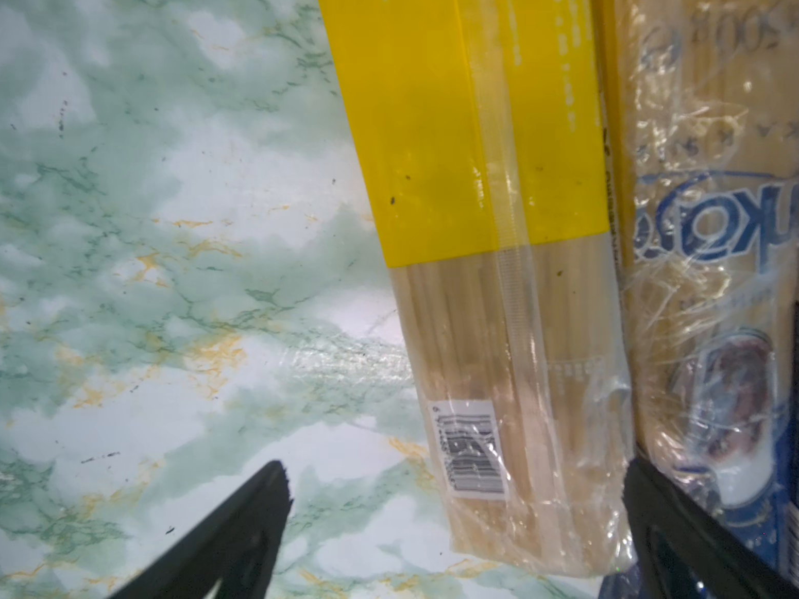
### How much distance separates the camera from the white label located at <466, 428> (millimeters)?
approx. 118 mm

